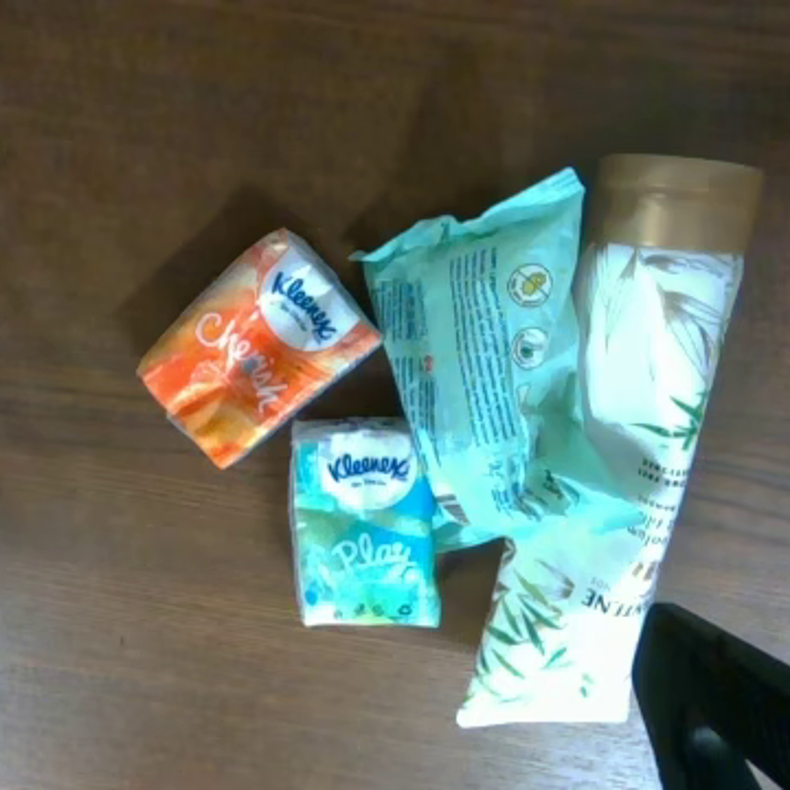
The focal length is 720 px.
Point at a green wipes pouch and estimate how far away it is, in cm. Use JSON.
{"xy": [363, 497], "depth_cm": 25.2}
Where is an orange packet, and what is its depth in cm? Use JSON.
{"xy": [275, 332], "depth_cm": 24.9}
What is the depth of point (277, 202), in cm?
26.6
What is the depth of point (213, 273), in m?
0.272
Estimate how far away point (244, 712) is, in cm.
30.7
